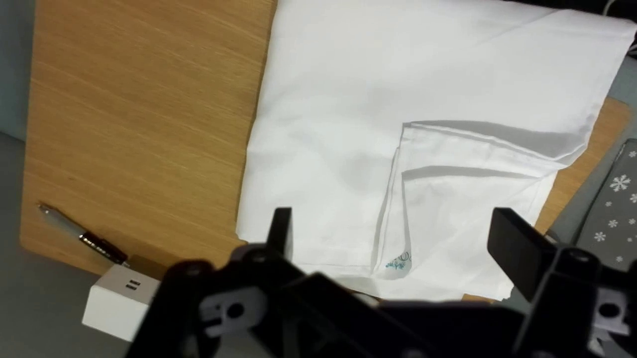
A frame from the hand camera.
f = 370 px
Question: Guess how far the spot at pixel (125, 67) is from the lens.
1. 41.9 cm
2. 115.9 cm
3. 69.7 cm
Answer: 1

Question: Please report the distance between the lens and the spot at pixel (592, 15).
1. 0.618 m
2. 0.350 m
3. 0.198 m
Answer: 2

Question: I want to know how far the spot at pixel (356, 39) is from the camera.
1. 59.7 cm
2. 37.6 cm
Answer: 2

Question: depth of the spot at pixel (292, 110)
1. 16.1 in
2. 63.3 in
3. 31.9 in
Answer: 1

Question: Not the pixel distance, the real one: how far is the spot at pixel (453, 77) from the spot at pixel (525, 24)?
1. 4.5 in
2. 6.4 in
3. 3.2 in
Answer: 3

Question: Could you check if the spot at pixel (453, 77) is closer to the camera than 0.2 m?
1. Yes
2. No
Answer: 2

